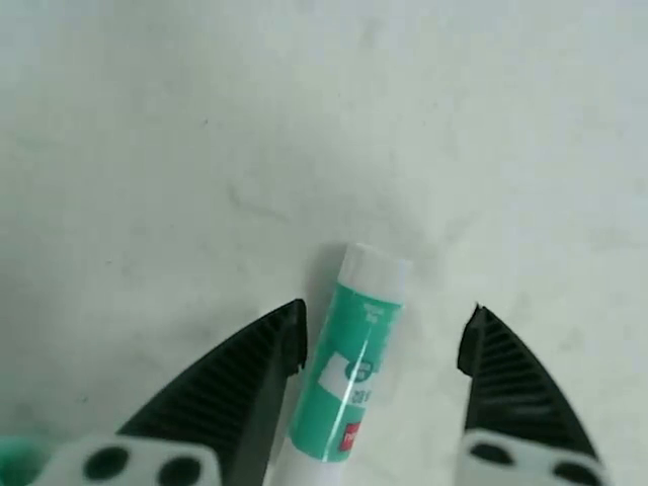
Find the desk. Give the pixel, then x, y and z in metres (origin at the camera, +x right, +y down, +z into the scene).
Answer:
[151,122], at (-0.061, -0.040, 0.153)

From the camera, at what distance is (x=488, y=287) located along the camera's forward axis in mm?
163

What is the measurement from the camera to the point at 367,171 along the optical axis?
6.14 inches

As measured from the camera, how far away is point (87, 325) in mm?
158

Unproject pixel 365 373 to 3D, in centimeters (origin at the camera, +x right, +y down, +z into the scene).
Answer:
(1.0, 4.0, 14.1)

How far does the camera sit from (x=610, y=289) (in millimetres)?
166

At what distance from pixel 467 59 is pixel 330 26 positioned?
47mm

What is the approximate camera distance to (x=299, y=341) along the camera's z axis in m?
0.14

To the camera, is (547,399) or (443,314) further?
(443,314)

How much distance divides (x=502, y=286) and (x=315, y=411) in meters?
0.08

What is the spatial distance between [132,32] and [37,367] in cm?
11.8

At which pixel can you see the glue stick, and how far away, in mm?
(353, 381), 141 mm

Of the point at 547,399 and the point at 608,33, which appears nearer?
the point at 547,399

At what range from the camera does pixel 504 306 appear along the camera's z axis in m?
0.16

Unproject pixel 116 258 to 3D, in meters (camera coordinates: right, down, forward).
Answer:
(-0.074, 0.005, 0.156)

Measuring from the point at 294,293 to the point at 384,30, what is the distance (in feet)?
0.31

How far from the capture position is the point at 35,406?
0.16 m

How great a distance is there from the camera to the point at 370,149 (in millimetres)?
155
